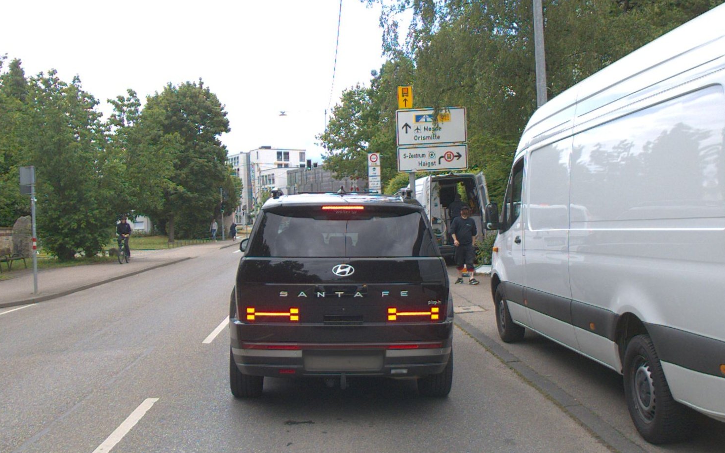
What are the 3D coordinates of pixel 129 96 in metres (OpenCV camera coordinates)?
(-9.97, -5.30, 33.84)

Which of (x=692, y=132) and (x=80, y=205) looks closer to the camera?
(x=692, y=132)

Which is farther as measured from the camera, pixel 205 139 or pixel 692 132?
pixel 205 139

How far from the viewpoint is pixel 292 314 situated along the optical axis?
6.06 m

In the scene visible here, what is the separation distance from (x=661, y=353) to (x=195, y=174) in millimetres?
55221

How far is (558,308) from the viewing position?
7.30m

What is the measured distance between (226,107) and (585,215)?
5530cm

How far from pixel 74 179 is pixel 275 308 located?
1107 inches

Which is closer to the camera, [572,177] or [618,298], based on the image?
[618,298]

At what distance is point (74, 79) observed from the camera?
102 ft

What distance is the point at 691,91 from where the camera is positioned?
479 cm

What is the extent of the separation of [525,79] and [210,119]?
141 feet

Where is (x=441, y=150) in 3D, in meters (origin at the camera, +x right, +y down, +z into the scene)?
(2.26, -2.09, 22.93)

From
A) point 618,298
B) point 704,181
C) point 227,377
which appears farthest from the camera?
point 227,377

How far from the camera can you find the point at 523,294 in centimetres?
880

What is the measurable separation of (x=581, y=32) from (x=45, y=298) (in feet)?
44.8

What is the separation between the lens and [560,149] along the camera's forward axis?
7.32 m

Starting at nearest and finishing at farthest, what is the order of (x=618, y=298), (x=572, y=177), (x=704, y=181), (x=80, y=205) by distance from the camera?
(x=704, y=181) < (x=618, y=298) < (x=572, y=177) < (x=80, y=205)

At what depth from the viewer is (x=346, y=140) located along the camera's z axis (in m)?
63.0

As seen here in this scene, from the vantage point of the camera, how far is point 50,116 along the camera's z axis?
3020 centimetres

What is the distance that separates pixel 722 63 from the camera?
4.46m

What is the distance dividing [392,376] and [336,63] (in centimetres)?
2022

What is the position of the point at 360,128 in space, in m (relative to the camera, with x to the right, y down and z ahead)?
(-0.16, -7.48, 63.80)
